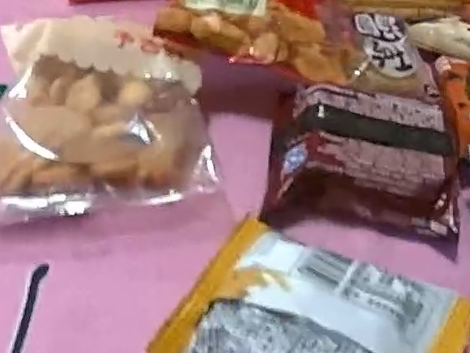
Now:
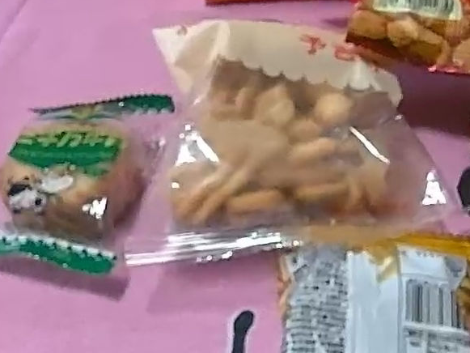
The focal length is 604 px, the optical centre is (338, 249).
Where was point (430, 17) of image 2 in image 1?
[235, 13]
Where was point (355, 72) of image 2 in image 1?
[157, 63]
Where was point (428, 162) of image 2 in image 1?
[206, 143]
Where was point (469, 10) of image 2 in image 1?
[273, 7]
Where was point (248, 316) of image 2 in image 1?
[44, 268]
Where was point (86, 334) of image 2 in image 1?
out of view
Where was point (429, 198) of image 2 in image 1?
[201, 175]
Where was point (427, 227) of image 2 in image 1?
[210, 197]
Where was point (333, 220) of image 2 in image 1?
[118, 188]
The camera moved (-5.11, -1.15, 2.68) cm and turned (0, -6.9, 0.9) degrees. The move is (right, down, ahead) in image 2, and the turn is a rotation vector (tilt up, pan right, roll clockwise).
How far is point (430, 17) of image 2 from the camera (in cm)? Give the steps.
Same point in image 1: (235, 13)
Lens distortion: too large to triangulate
Estimated depth ≈ 21.5 cm
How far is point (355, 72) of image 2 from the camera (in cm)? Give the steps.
Same point in image 1: (157, 63)
Lens distortion: too large to triangulate
Estimated depth ≈ 20.3 cm
